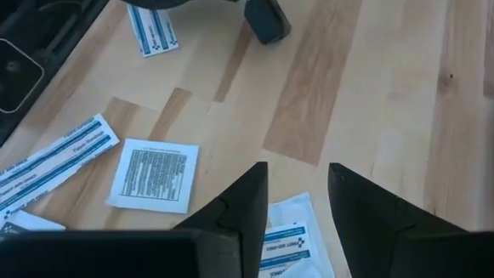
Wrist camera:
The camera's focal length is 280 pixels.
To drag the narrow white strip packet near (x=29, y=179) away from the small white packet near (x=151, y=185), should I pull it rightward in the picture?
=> no
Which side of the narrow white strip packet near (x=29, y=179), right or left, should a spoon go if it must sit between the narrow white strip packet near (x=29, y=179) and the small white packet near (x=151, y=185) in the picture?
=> right
